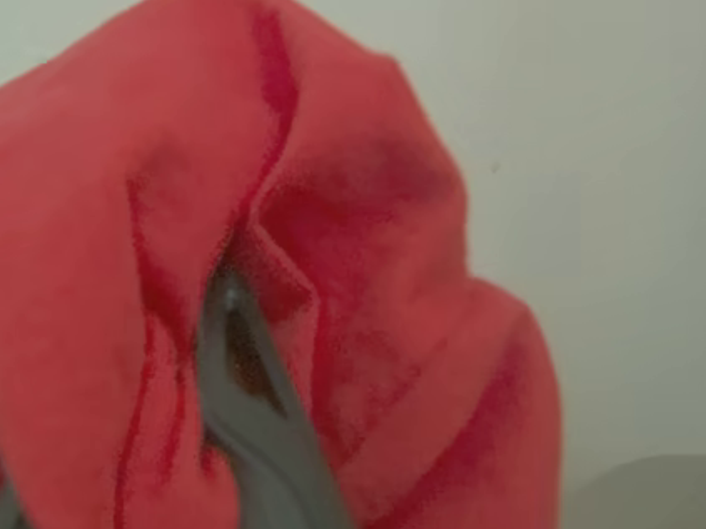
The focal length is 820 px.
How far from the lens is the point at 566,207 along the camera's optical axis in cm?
72.0

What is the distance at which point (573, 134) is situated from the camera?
0.703 m

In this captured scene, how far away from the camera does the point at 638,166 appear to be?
77.8 centimetres

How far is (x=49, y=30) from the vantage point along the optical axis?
0.379m

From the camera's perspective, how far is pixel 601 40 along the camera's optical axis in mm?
700

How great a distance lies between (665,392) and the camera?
907 millimetres

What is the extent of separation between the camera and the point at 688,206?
0.851 metres

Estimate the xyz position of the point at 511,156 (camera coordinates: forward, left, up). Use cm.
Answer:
(65.6, -11.5, 8.2)

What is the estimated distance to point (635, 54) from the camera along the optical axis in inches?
28.93

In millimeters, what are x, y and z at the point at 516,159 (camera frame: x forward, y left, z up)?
(662, -119, 80)
